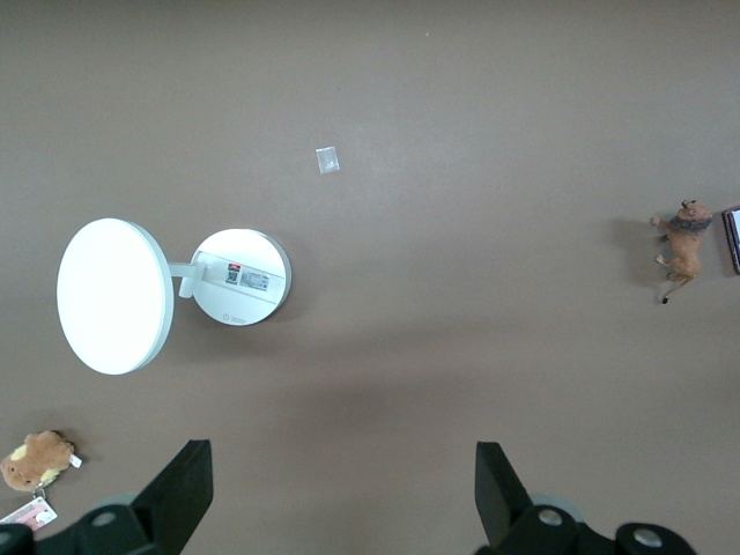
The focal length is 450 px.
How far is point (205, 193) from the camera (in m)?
0.56
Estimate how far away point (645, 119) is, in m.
0.55
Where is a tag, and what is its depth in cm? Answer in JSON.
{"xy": [35, 513], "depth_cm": 59.7}
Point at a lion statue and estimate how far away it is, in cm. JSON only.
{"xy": [685, 230], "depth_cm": 51.6}
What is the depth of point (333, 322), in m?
0.58
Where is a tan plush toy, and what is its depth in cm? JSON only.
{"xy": [35, 465], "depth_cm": 56.4}
